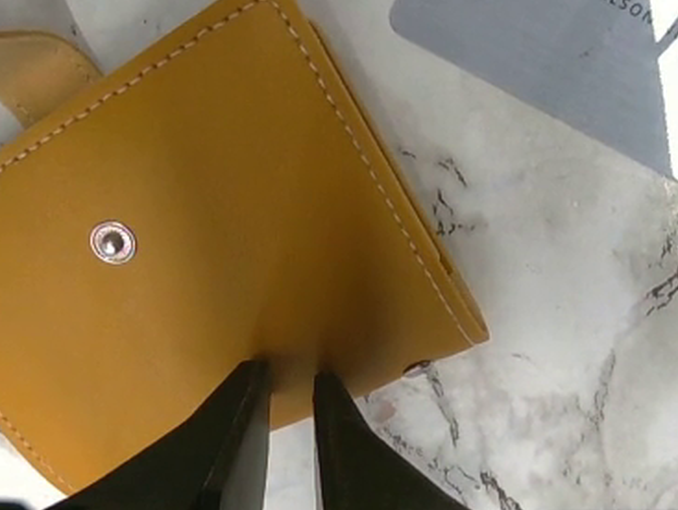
Pixel (608, 468) has a depth from the camera of 16 centimeters.
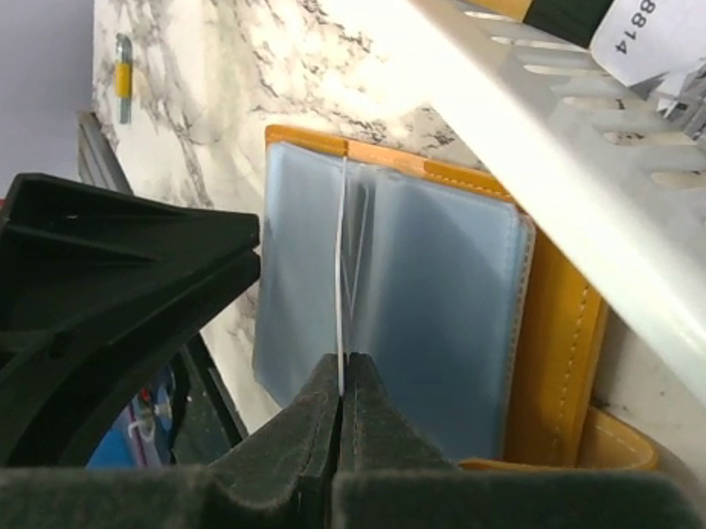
Pixel (568, 250) has a depth from the camera of 7 centimeters.
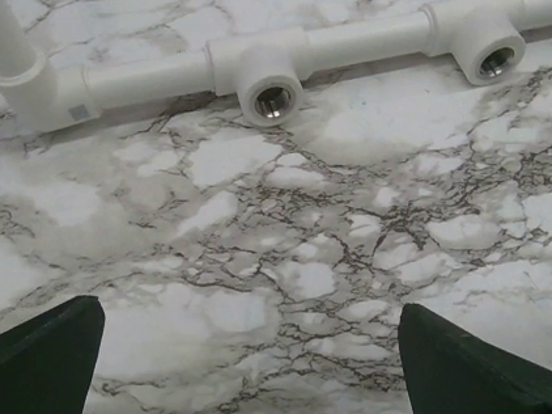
Pixel (28, 59) has a depth from the camera of 29 centimeters.
